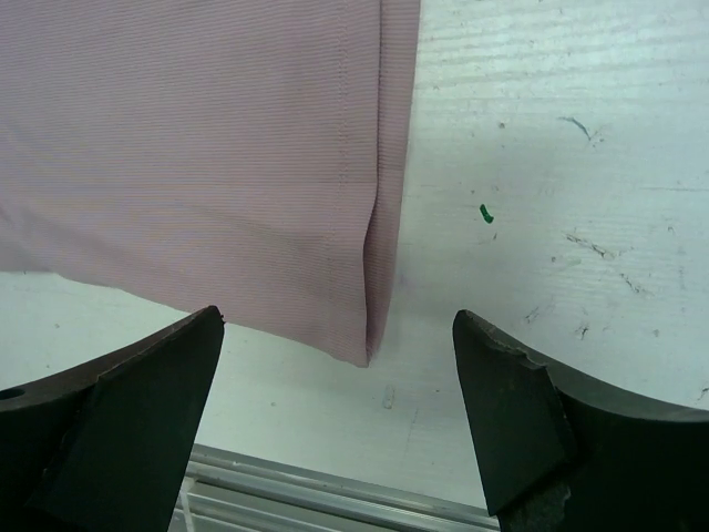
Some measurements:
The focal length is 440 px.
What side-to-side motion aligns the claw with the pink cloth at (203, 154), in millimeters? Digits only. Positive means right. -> -67
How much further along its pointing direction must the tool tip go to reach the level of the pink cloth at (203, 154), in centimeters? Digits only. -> 9.2
